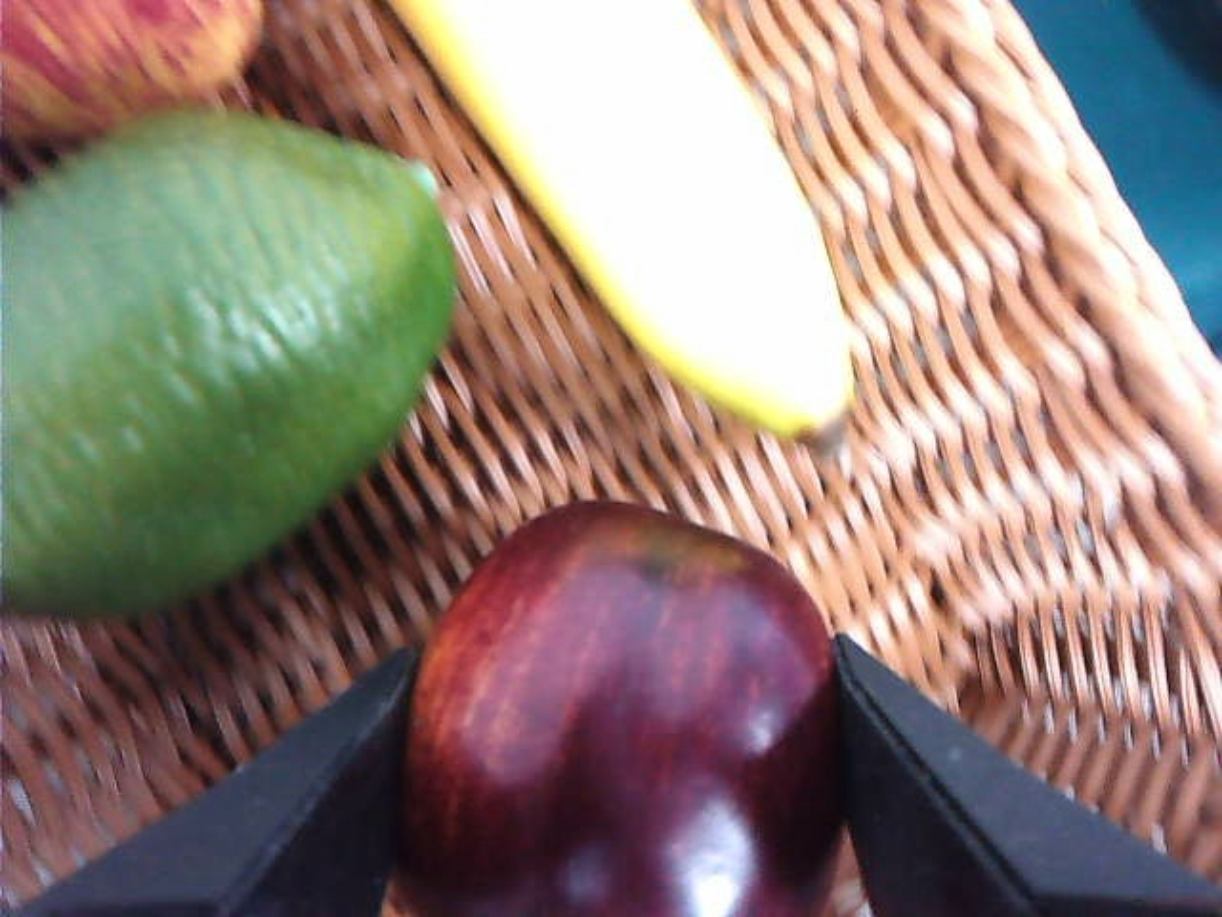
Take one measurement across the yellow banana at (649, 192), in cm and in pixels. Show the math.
Actual size ≈ 3.9 cm
Endpoints: (565, 252), (765, 111)
Size in the image = √((765 - 565)² + (252 - 111)²) = 245 px
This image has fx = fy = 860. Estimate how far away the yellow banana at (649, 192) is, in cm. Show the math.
Depth = focal length × actual size / size in the image = 860 × 3.9 / 245 = 13.7 cm
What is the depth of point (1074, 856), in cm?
7.1
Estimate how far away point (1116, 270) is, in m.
0.13
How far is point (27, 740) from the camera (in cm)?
14.7
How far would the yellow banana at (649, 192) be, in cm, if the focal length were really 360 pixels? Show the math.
Depth = focal length × actual size / size in the image = 360 × 3.9 / 245 = 5.7 cm
